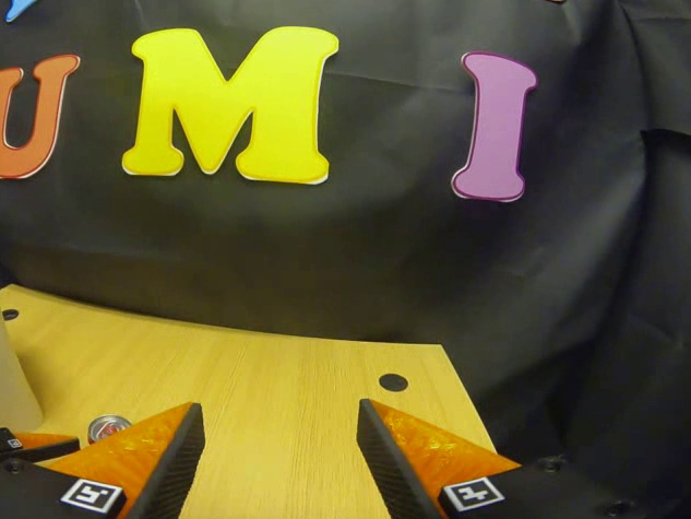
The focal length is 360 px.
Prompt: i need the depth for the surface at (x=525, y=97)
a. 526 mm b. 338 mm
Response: a

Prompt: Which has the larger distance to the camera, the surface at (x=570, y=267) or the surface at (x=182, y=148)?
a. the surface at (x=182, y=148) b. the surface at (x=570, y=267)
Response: b

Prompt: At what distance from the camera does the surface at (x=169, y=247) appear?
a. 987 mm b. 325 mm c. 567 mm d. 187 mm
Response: c

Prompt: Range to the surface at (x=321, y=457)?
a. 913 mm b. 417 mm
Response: b

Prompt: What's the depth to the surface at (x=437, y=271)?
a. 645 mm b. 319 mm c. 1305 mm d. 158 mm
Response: a

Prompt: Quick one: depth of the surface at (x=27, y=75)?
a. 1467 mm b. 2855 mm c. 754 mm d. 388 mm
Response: d

